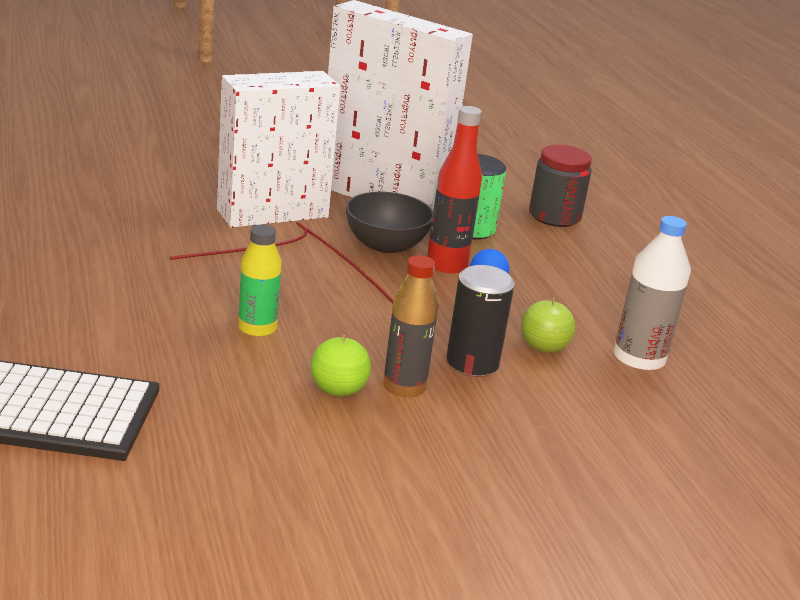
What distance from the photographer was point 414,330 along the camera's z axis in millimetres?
1266

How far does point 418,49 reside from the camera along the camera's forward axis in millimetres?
1610

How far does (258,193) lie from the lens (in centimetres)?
163.0

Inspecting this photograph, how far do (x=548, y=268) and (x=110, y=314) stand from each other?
2.048 feet

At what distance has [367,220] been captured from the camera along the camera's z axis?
1.67 meters

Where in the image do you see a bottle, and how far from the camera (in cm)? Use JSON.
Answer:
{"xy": [654, 299], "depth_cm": 137.6}

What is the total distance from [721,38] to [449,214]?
1.61 meters

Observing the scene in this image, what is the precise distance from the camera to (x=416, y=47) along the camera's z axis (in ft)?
5.28

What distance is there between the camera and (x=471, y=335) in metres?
1.33

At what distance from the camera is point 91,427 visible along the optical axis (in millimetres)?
1169

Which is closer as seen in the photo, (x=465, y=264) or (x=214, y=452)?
(x=214, y=452)

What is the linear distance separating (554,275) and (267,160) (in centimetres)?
44.1

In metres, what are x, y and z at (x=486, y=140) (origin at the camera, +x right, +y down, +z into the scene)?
(0.157, -0.290, 2.059)

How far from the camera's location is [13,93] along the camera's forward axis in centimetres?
199.8

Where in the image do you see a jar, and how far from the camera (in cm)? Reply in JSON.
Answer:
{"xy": [560, 185], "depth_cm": 172.8}

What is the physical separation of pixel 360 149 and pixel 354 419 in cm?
59.3

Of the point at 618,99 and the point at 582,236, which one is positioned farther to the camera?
the point at 618,99

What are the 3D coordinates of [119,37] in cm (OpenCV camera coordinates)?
(-57.8, -54.1, 233.6)

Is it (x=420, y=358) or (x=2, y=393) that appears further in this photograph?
(x=420, y=358)
